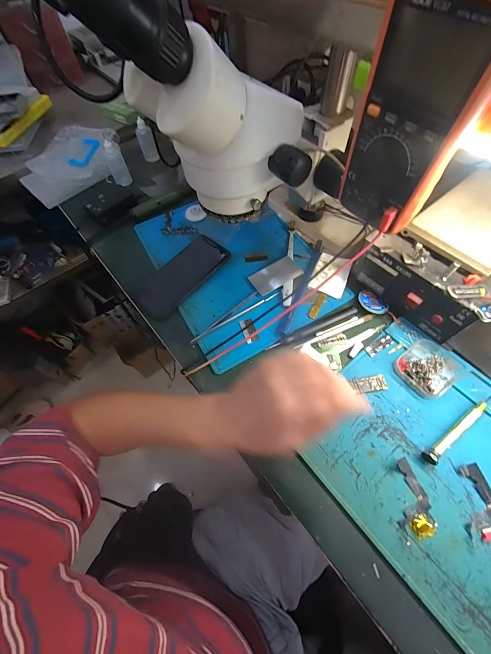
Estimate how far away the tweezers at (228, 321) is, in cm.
40.9
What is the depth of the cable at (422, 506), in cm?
28.5
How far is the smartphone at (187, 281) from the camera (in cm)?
44.5
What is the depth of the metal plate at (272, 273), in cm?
43.6
